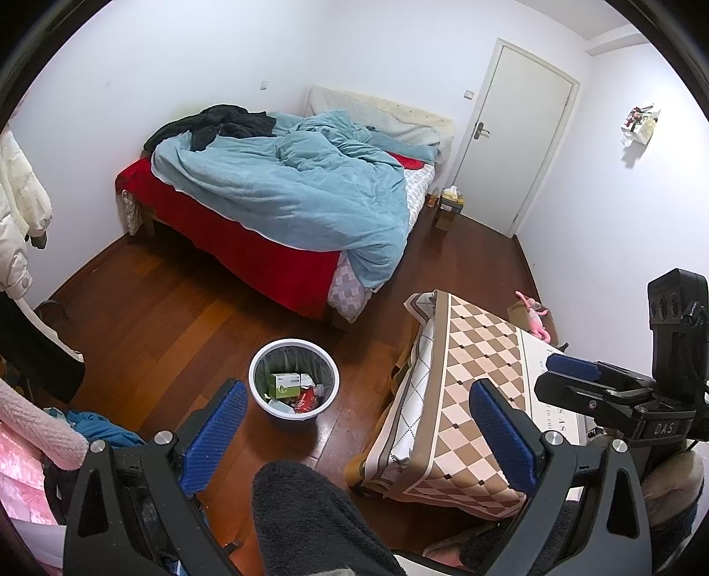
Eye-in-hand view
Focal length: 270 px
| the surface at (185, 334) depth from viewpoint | 95 cm |
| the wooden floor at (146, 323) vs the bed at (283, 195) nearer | the bed |
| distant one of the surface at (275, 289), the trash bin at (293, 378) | the surface at (275, 289) |
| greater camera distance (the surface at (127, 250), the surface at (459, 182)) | the surface at (459, 182) |
